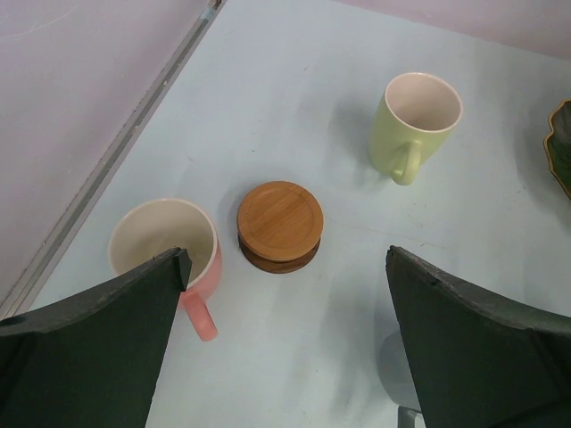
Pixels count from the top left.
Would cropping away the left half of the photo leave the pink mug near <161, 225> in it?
no
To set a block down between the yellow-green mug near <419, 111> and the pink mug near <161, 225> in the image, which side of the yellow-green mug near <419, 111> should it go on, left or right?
left
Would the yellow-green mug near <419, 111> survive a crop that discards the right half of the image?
no
